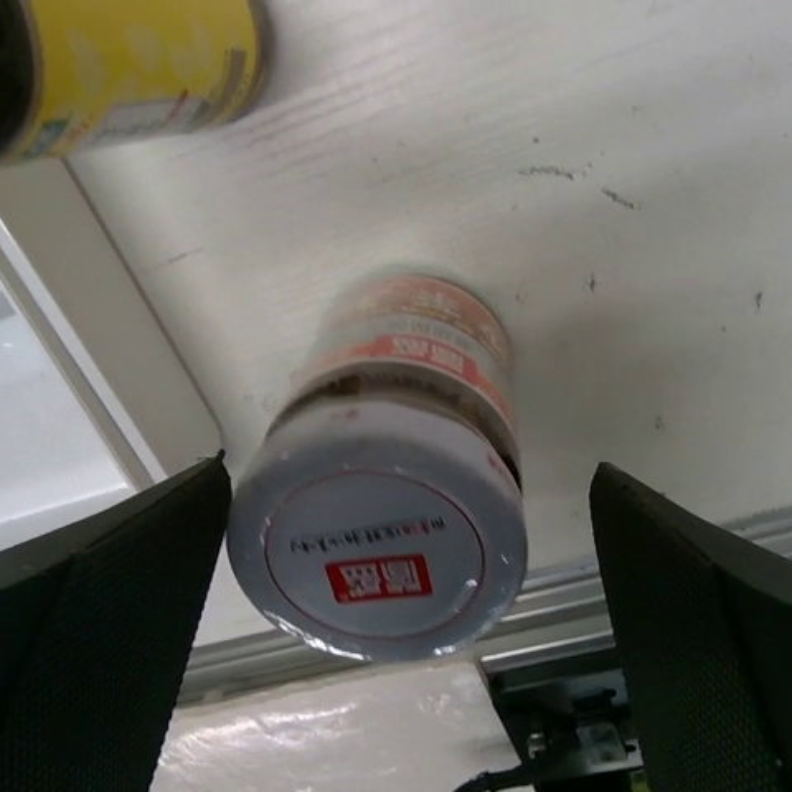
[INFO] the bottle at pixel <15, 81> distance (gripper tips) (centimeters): 10.1
